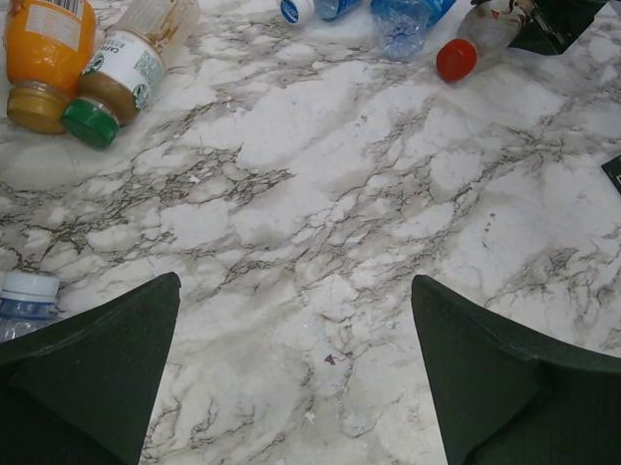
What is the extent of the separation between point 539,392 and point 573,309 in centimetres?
39.1

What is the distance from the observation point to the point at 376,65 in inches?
17.23

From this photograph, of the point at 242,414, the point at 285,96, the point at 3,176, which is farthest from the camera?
the point at 285,96

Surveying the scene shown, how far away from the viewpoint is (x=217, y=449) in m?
0.28

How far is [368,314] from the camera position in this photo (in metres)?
0.34

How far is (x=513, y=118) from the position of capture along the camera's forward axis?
1.482ft

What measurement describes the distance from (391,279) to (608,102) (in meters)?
0.40

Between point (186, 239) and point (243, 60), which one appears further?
point (243, 60)

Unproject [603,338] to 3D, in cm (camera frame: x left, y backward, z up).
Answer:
(-28.9, -37.9, -10.4)

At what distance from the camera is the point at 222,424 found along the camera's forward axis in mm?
290

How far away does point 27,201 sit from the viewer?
316mm

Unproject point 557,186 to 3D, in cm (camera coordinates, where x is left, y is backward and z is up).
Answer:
(-27.6, -43.1, 5.1)

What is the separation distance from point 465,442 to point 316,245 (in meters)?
0.26

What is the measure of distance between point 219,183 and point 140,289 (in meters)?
0.24

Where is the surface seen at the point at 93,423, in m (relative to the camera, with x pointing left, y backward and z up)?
(0.051, -0.091, -0.045)

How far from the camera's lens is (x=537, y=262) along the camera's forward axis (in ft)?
1.29

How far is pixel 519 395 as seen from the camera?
0.07 meters

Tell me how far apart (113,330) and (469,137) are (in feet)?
1.38

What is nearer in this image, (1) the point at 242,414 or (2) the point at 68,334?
(2) the point at 68,334

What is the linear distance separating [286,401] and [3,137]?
32.3 cm

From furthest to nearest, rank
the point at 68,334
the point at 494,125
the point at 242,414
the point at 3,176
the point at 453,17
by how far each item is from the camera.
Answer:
the point at 453,17
the point at 494,125
the point at 3,176
the point at 242,414
the point at 68,334

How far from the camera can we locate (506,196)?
413 millimetres

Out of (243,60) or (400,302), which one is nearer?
(400,302)
